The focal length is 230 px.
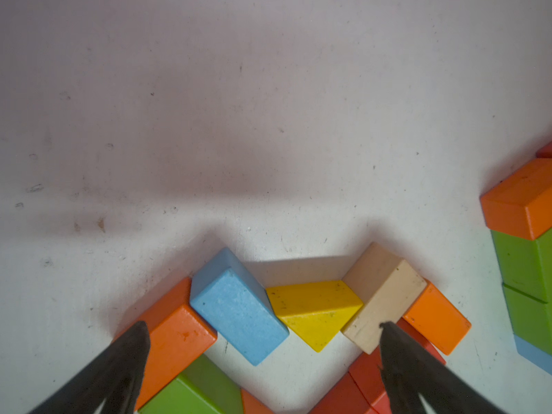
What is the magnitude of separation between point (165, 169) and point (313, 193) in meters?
0.094

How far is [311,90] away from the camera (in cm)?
14.4

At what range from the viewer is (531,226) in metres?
0.179

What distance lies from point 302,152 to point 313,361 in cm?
15.3

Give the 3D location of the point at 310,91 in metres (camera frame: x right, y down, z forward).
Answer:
(0.021, -0.067, 0.145)

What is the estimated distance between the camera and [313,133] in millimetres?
150

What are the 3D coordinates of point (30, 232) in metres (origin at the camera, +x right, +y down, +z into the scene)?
(-0.134, 0.013, 0.117)

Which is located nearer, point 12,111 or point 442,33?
point 12,111

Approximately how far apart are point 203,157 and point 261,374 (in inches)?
6.13

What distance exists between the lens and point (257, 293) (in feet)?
0.444

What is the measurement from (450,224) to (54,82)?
0.904ft

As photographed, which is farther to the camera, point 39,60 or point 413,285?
point 413,285

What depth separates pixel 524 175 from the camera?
0.644ft

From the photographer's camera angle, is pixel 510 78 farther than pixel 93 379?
Yes

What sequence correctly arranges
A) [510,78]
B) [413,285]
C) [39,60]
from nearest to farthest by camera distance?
[39,60]
[413,285]
[510,78]

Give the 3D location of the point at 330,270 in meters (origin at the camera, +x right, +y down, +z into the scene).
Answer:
(0.039, 0.044, 0.175)

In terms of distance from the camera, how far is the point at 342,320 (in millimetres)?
150

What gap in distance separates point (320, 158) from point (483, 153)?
0.451 feet

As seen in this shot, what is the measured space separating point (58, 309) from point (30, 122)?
3.87 inches

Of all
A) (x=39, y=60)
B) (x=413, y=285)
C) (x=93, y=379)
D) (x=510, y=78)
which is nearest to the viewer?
(x=93, y=379)

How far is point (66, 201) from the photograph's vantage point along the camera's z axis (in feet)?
0.391

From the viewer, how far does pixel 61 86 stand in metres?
0.109

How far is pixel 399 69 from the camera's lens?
0.518ft
